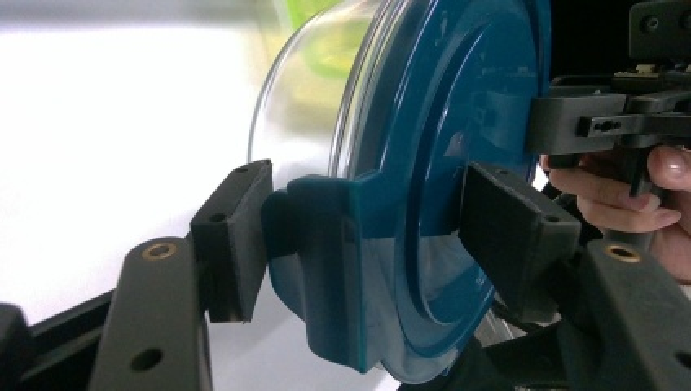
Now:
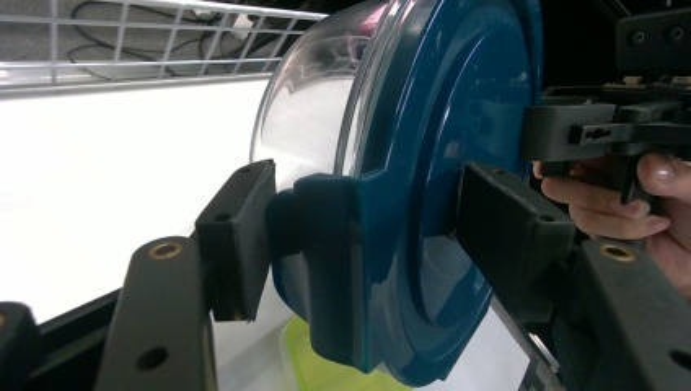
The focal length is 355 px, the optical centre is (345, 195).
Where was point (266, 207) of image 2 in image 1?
on the gripper
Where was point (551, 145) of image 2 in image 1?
moved
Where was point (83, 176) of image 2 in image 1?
out of view
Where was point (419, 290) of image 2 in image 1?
on the gripper
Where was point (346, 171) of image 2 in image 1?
moved
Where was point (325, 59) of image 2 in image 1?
moved
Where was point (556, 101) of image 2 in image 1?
moved
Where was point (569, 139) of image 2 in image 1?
moved
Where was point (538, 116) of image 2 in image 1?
moved
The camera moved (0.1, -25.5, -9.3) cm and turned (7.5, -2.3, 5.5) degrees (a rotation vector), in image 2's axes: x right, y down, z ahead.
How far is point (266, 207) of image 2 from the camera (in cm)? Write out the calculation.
In image 1: it moves with the camera, so can't triangulate
Estimated depth ~ 9.6 cm
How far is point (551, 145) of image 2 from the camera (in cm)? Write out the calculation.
In image 1: it moved, so can't triangulate
Estimated depth ~ 15.2 cm
